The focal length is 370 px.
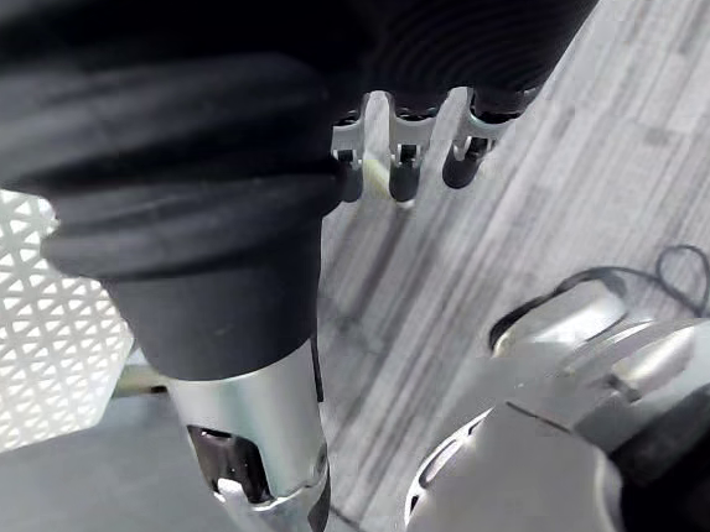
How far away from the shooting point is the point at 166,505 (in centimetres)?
47.6

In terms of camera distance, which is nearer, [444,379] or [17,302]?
[17,302]

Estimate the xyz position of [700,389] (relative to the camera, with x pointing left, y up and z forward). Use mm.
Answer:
(-133, -47, 144)

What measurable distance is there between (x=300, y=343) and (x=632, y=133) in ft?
2.00

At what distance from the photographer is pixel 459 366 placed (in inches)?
21.35

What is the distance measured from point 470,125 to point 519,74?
0.06m

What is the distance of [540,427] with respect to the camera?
0.341 feet

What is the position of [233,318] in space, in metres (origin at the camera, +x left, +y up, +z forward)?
(0.018, -0.008, 0.056)

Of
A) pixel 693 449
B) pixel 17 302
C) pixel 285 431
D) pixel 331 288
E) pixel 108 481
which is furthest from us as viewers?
pixel 331 288

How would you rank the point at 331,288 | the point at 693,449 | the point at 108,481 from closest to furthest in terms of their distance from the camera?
1. the point at 693,449
2. the point at 108,481
3. the point at 331,288

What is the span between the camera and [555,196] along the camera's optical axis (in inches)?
20.82

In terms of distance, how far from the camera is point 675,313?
45.3 cm

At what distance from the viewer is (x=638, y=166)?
1.625 feet

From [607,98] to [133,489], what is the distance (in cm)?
83.1

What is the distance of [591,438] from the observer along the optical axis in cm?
14.9

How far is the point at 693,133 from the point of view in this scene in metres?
0.48

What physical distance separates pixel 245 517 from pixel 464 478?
0.07m

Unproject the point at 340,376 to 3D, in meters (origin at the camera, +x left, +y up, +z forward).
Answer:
(0.025, -0.186, 0.621)

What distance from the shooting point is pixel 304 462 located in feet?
0.23

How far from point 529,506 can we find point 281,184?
0.338ft

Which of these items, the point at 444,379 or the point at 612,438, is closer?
the point at 612,438

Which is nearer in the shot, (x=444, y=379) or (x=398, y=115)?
(x=398, y=115)

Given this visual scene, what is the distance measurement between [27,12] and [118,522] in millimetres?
557
